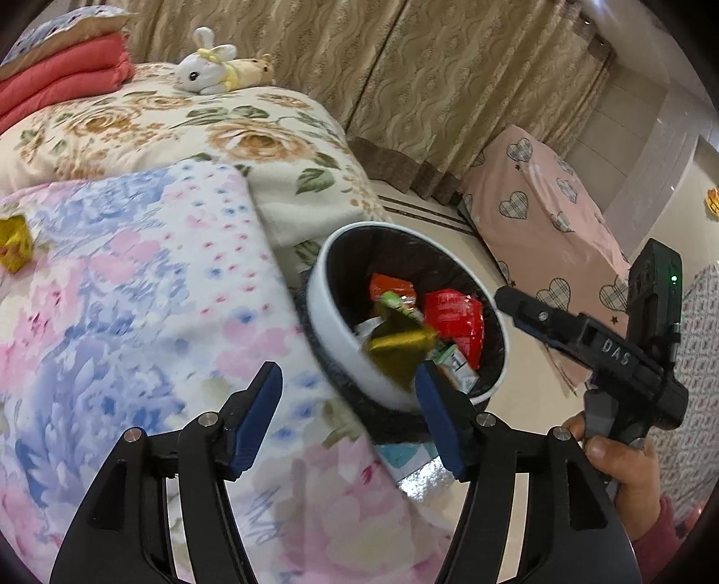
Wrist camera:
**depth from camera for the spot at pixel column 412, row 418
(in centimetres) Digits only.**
17.2

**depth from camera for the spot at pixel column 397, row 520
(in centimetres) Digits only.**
13.2

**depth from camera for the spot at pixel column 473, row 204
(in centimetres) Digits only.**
167.5

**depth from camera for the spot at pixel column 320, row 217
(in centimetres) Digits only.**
40.9

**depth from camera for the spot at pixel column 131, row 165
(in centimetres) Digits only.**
29.6

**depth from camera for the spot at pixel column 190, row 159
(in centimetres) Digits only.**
31.3

